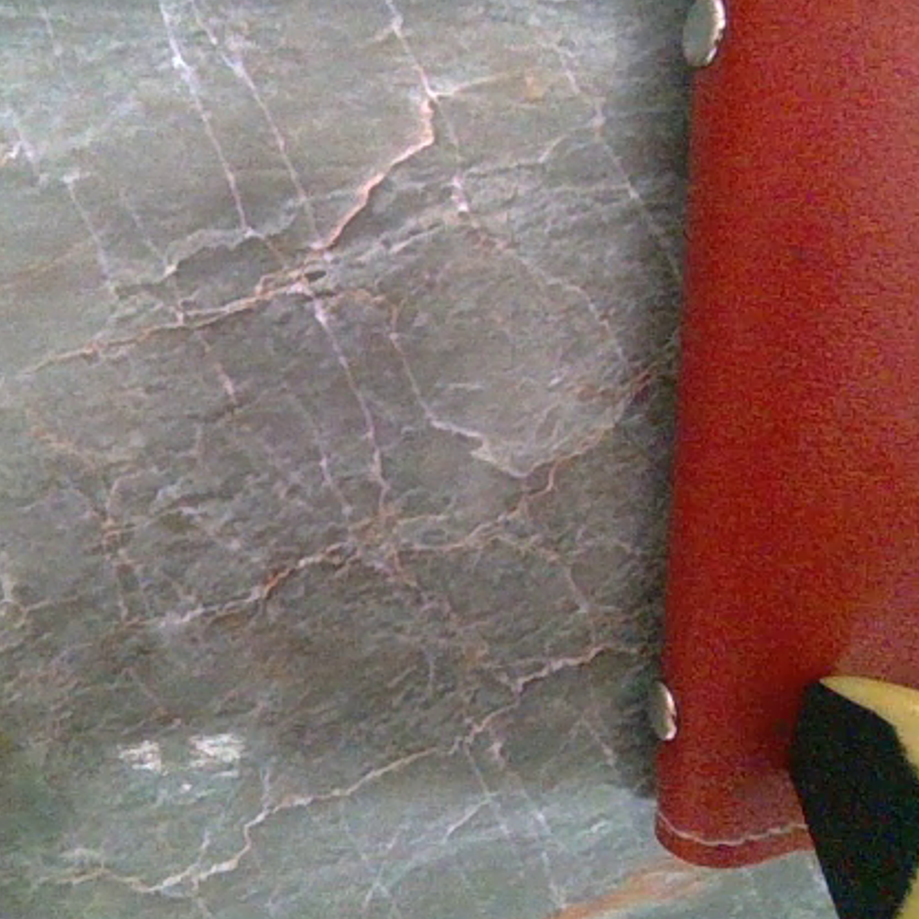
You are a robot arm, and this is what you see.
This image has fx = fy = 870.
Is the silver snap at pixel <706, 20> found on the right side of the jaws from the camera's view? Yes
How far does the TCP still need to travel forward to reach the level of the silver snap at pixel <706, 20>? Round it. ~0.02 m
